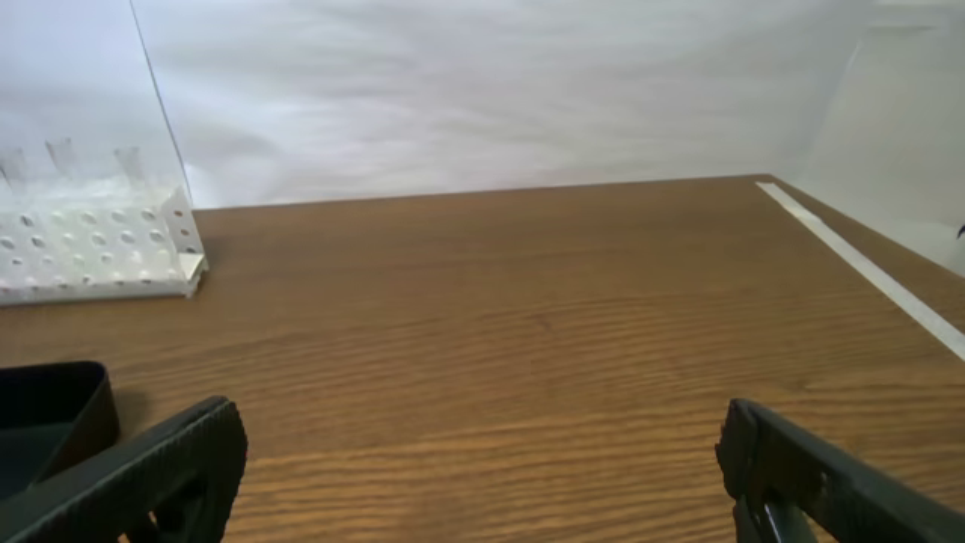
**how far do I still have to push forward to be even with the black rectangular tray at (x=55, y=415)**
12 cm

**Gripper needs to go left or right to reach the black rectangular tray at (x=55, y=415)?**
Left

